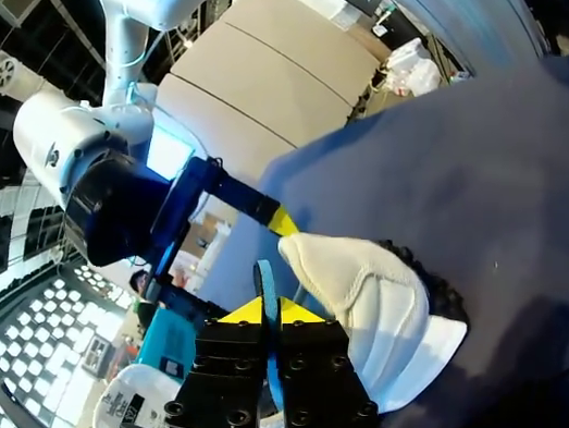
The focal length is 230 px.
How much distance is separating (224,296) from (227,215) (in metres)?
1.678

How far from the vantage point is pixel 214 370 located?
0.204 ft

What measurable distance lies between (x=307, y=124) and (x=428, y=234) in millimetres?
2223

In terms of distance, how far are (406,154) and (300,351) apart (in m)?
0.254

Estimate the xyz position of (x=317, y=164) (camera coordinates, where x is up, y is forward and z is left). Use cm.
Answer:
(10.6, 48.9, -7.1)

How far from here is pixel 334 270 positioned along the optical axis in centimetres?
9.8

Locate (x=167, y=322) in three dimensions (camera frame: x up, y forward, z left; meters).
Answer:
(-0.308, 0.532, 0.325)

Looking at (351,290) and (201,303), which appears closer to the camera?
(351,290)

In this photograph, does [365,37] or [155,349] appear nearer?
[155,349]

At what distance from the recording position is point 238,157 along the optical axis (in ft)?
6.751

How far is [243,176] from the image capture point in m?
2.113

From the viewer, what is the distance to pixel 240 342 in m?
0.073

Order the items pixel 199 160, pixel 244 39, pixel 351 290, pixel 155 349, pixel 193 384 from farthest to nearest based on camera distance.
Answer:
pixel 244 39 > pixel 155 349 > pixel 199 160 > pixel 351 290 > pixel 193 384

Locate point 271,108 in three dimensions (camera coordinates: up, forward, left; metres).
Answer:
(1.014, 2.048, 0.117)

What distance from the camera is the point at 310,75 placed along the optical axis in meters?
2.102

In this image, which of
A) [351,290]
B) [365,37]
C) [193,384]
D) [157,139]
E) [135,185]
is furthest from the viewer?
[365,37]

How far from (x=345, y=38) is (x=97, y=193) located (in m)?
3.000

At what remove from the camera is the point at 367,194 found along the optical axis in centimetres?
28.2

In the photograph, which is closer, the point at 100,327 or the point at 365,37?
the point at 365,37

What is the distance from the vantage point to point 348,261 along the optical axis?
100 mm

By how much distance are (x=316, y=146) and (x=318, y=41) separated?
2312 mm

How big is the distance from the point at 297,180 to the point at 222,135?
1.667m

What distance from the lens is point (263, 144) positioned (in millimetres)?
2096
